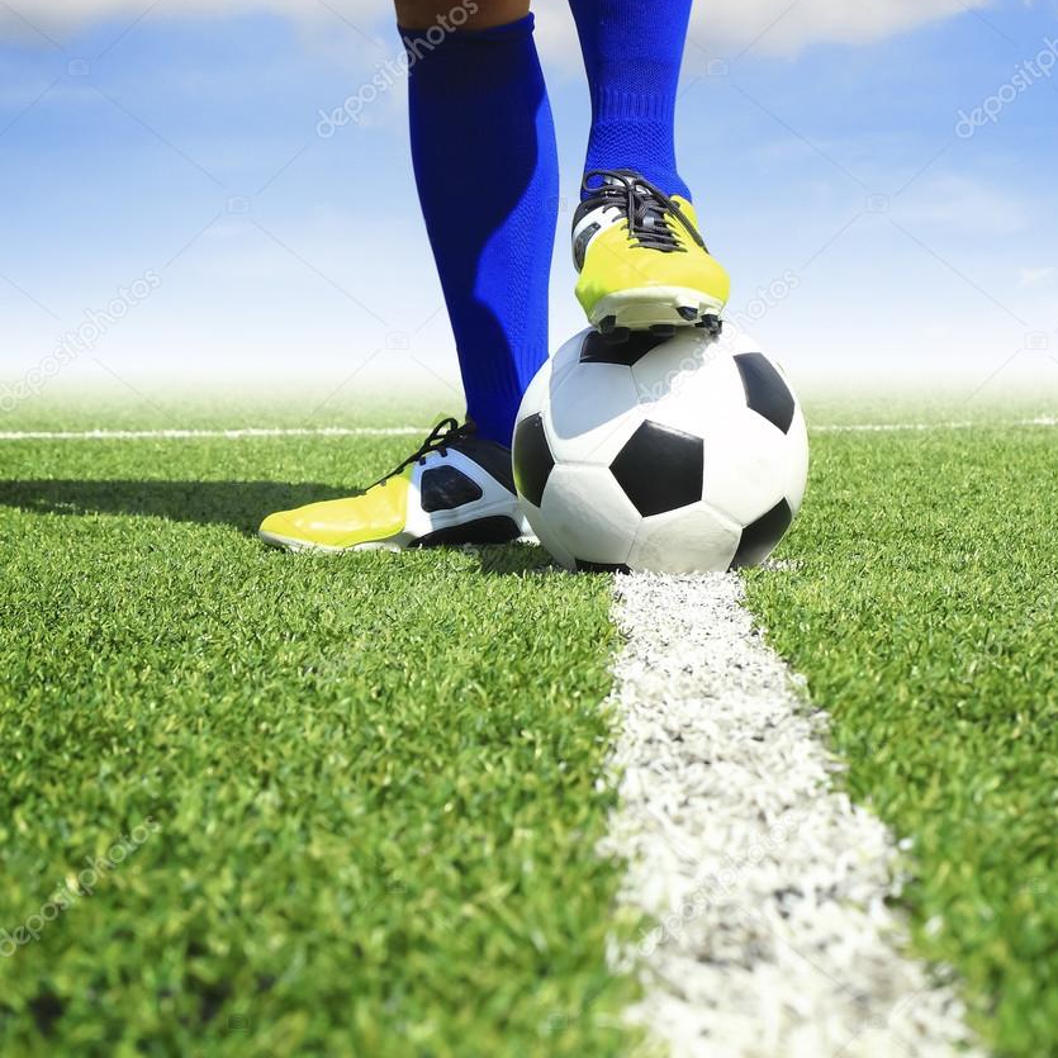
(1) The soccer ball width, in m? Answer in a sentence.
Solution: It's about 0.21 meters across.
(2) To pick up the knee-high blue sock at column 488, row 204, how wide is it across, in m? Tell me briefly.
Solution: Somewhere near 0.12 meters.
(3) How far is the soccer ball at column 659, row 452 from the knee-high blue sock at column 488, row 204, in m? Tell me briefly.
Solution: About 0.42 meters.
